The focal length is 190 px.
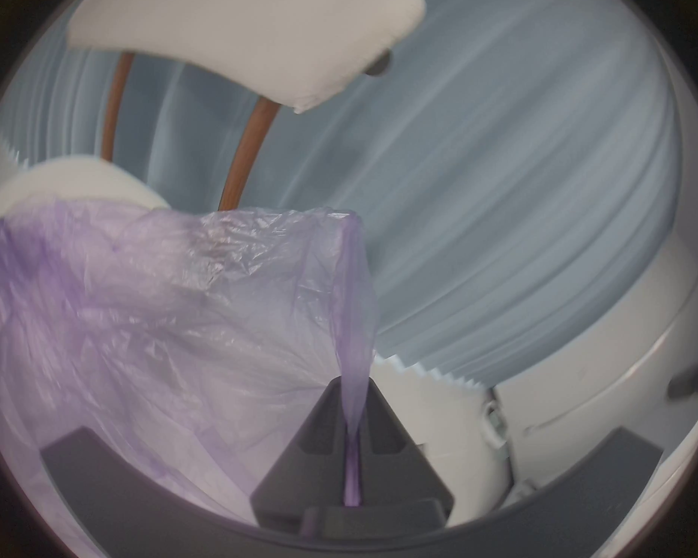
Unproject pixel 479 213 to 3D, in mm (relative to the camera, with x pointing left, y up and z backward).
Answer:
(-358, 178, -457)

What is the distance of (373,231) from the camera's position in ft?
1.531

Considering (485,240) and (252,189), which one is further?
(485,240)

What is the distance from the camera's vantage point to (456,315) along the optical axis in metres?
0.669

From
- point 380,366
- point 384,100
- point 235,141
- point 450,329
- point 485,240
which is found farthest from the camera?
point 380,366

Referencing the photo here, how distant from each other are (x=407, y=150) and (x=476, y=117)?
0.176 m

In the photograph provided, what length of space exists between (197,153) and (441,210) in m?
0.529

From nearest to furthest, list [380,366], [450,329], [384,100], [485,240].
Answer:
[384,100] < [485,240] < [450,329] < [380,366]

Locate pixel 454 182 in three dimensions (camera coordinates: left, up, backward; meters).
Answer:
(-0.222, 0.203, -0.352)

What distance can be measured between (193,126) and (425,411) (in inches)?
56.05

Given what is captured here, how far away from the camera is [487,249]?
0.467 m

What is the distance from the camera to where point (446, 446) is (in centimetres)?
82.5

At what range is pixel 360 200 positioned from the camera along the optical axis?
38.2 centimetres

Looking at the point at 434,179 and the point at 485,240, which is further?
the point at 485,240

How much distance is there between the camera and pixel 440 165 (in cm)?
35.6

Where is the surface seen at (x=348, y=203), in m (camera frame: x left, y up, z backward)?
(0.001, 0.148, -0.366)

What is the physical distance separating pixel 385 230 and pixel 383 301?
10.88 inches

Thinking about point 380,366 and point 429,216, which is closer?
point 429,216

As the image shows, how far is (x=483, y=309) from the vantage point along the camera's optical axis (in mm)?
695

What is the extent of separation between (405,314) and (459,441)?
1.105 metres

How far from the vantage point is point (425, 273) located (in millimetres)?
569

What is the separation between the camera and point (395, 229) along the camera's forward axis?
1.438ft

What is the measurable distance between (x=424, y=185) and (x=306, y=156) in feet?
0.843
